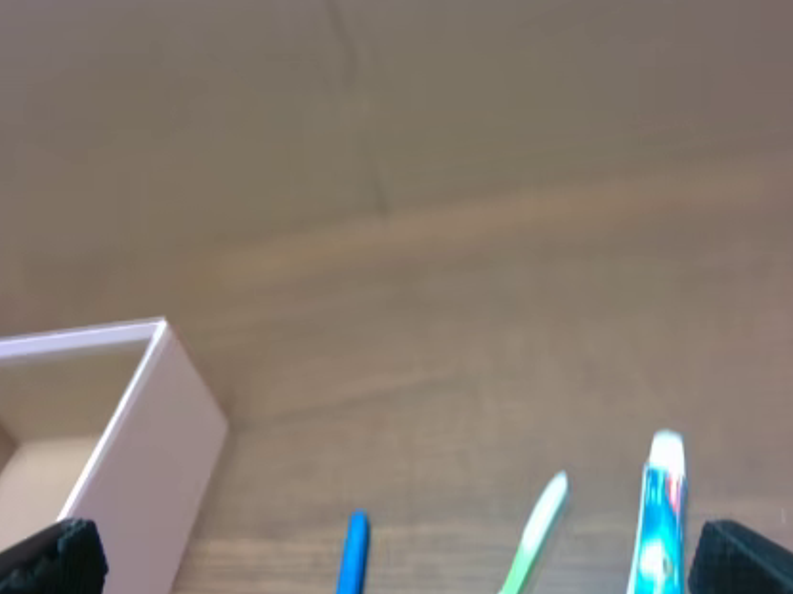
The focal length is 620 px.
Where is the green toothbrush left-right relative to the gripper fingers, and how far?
right: 9.1 centimeters

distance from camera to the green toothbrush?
approx. 34.5 centimeters

